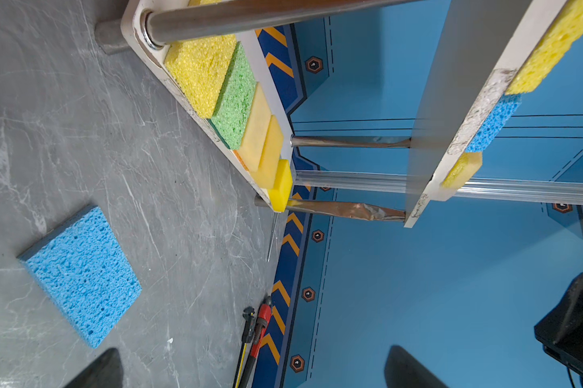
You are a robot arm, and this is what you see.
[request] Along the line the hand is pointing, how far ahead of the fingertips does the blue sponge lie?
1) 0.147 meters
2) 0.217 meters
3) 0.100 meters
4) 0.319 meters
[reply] 1
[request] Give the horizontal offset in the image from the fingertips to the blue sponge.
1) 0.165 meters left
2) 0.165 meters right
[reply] 1
